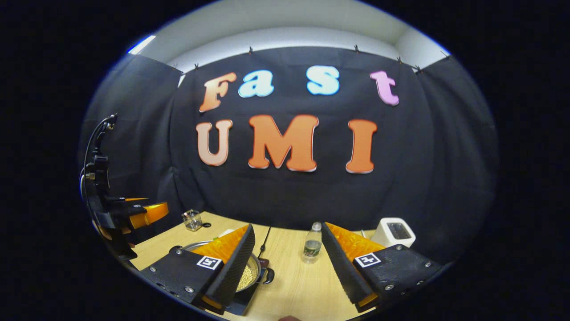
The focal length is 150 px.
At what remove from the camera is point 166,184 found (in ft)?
2.332

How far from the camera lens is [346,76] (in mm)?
596

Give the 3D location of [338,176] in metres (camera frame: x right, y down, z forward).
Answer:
(0.266, 0.073, 0.679)

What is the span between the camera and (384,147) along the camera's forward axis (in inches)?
23.88

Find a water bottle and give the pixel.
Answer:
(313, 244)

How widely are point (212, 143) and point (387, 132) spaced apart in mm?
981

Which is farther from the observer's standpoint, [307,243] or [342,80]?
[342,80]

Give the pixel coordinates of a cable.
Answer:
(265, 238)

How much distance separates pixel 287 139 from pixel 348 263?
25.97 inches

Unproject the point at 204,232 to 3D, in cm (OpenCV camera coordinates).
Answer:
(-39.7, 38.3, 54.0)

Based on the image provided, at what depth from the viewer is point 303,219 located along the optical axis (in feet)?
2.465

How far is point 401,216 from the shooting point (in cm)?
62.5

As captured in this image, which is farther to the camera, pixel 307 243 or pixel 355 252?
pixel 307 243

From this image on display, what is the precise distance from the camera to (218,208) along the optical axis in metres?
0.831

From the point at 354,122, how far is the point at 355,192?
0.410 metres

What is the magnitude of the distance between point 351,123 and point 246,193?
0.710 meters

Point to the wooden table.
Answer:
(289, 285)

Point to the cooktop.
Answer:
(242,302)

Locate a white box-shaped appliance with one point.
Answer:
(394, 232)

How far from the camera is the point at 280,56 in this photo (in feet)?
2.101

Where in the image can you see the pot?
(250, 273)

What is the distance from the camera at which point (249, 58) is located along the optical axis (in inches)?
25.83

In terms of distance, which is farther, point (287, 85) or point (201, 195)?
point (201, 195)
